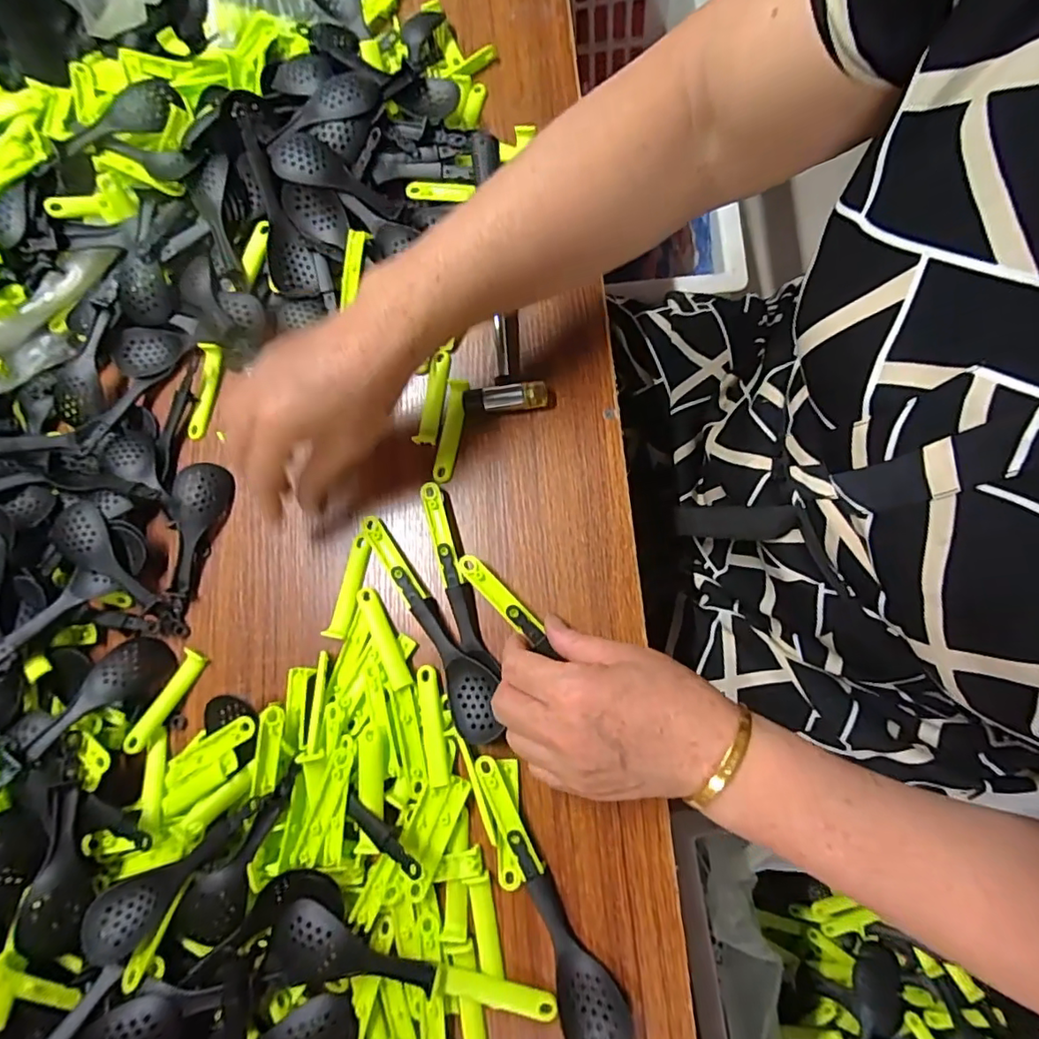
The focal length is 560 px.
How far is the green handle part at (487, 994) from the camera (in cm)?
34.0
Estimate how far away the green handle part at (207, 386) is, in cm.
44.9
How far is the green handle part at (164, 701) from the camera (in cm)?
40.1
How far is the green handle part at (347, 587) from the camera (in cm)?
40.8
